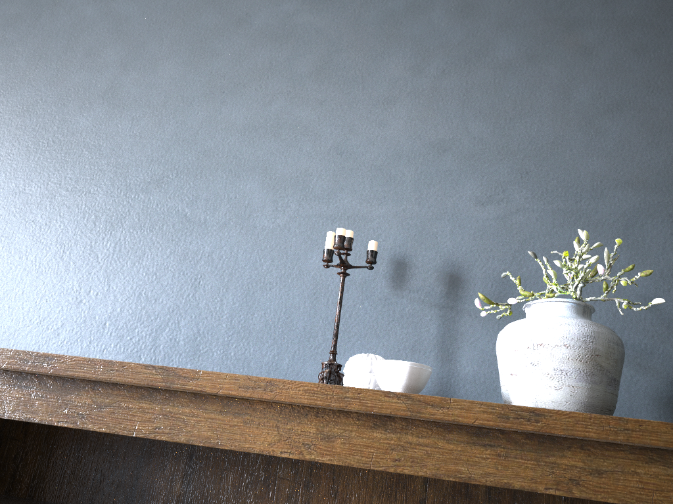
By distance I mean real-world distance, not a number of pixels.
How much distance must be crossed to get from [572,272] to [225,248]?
0.94 m

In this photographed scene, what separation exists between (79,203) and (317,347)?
0.90 m

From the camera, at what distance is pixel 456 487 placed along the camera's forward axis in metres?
1.33

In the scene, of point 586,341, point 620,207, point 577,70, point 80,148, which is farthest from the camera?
point 80,148

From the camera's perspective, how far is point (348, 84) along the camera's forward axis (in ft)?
5.89

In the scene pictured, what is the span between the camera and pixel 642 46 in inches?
65.9

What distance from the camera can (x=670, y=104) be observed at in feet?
5.25

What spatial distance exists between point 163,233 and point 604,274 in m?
1.20

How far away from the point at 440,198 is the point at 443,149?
156mm

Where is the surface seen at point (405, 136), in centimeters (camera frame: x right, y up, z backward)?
(20, 37, -170)

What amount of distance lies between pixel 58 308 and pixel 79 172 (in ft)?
1.47

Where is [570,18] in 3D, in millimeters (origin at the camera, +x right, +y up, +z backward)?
(700, 728, -1742)

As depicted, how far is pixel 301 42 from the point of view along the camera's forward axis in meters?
1.88

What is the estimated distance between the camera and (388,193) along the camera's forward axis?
1652 mm

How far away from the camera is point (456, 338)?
149 centimetres

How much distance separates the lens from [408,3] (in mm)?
1858

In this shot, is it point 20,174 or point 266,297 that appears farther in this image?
point 20,174

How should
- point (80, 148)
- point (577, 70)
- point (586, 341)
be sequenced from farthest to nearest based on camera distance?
point (80, 148), point (577, 70), point (586, 341)

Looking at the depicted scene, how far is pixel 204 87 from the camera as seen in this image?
6.17 ft

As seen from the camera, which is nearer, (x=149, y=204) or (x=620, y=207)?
(x=620, y=207)

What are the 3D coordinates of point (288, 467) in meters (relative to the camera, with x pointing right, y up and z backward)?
(-0.12, -0.50, -1.41)

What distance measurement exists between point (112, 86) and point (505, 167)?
4.27 feet
